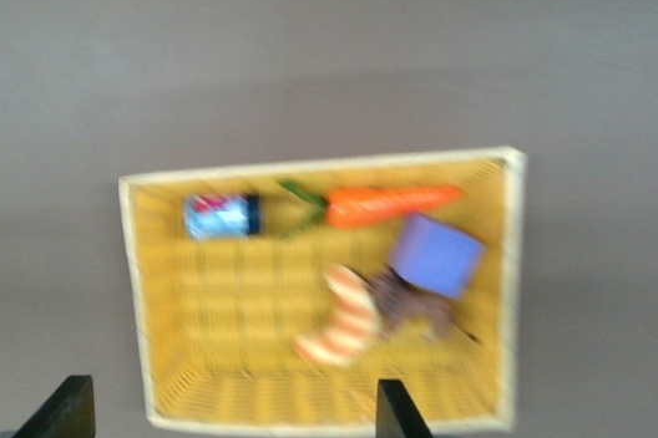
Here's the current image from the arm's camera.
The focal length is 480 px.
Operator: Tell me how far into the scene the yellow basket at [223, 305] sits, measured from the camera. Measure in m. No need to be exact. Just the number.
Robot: 0.57
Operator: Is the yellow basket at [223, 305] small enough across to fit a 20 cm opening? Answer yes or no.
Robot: no
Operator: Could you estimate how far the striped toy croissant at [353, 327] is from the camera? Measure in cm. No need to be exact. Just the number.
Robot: 53
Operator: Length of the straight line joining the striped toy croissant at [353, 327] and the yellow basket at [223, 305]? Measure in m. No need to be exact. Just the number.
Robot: 0.15
